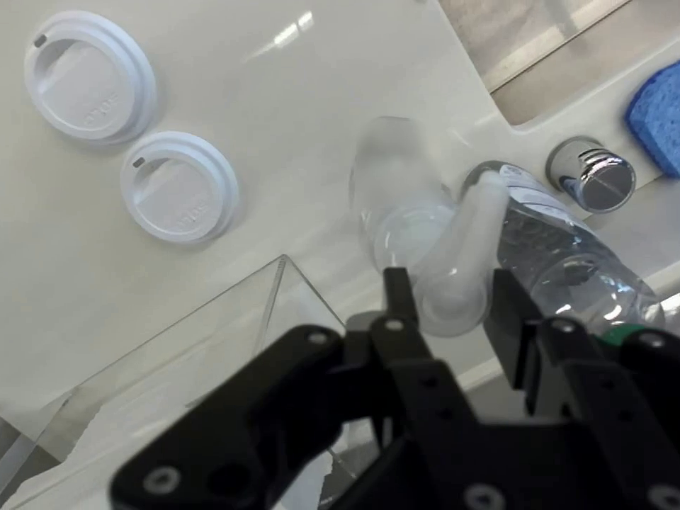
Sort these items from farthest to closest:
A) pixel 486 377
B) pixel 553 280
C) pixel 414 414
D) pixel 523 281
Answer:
1. pixel 486 377
2. pixel 523 281
3. pixel 553 280
4. pixel 414 414

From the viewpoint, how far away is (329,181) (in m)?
0.41

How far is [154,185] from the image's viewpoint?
1.310 feet

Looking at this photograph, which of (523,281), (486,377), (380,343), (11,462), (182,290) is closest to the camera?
(380,343)

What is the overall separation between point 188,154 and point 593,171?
0.29m

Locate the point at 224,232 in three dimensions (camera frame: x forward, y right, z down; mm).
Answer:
(430, -94, -18)

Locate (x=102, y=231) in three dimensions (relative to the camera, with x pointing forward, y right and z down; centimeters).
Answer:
(43.5, -19.6, -1.9)

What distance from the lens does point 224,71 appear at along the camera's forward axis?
14.89 inches

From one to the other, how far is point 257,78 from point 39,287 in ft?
0.88

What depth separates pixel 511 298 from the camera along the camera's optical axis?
14.9cm

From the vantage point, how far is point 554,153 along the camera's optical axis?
1.278 ft

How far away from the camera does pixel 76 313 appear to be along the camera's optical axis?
470 mm

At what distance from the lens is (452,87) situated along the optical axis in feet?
1.24

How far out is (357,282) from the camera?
44.6 centimetres

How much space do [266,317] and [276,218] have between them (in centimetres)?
10.3

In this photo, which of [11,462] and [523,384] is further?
[11,462]

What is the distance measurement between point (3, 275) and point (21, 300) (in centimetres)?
2.7

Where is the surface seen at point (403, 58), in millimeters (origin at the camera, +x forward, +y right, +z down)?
(370, 45, -140)

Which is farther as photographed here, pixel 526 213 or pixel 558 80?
pixel 558 80

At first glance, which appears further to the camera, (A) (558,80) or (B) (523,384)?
(A) (558,80)

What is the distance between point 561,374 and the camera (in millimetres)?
103

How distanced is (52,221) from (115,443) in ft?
0.62

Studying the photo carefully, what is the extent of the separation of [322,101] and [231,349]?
190mm
